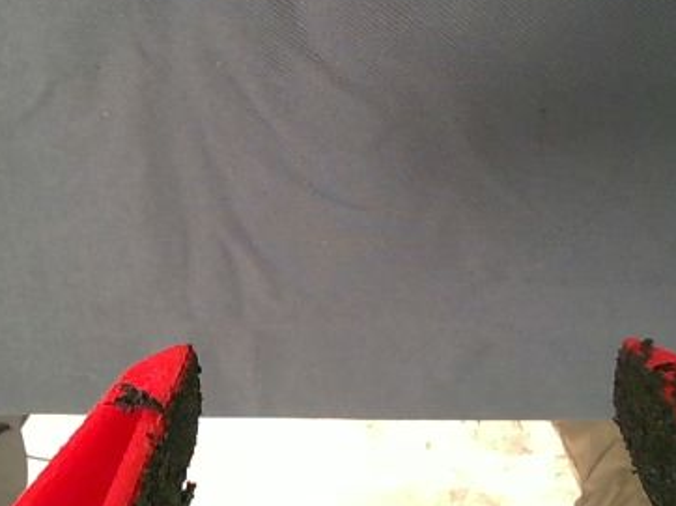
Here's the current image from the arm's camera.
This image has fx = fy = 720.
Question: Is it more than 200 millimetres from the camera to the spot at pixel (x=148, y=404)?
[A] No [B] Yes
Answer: [A]

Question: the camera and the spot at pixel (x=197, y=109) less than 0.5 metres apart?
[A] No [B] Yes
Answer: [B]

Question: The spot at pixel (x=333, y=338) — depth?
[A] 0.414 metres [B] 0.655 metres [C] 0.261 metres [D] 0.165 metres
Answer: [C]

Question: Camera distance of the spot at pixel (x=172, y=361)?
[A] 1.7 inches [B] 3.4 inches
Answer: [B]

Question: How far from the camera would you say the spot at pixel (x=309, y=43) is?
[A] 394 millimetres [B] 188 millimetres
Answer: [B]

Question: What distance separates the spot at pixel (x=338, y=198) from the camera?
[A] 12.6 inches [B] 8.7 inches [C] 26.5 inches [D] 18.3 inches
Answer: [B]

